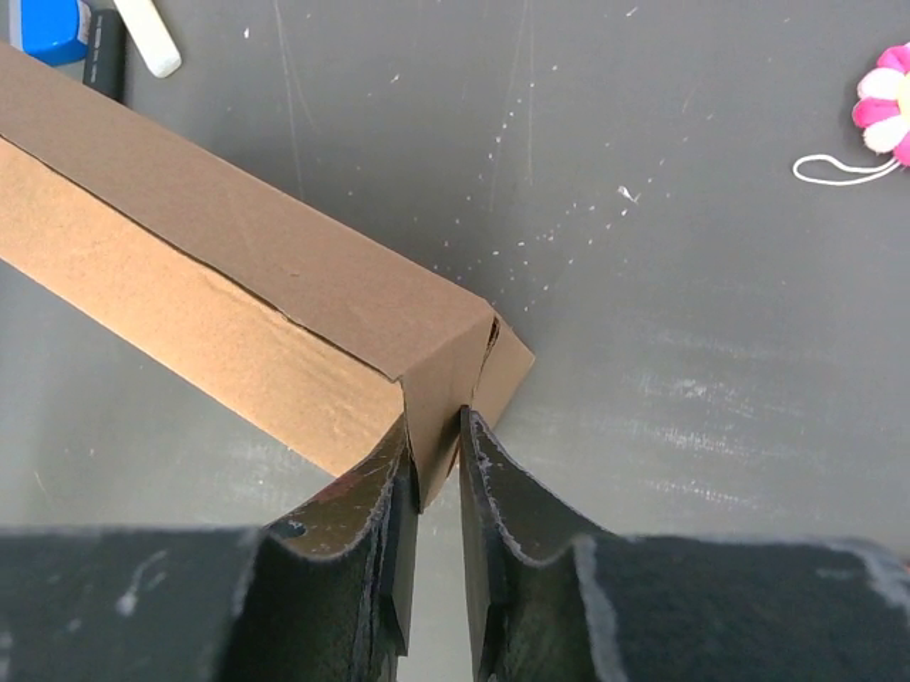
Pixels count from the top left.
[request] To close the horizontal gap between the blue eraser and the gripper by moving only the gripper, should it be shifted left or right?
[reply] left
[request] In the camera image, with column numbers increasing rightward, does the blue eraser have a larger or smaller column number than the gripper?
[reply] smaller
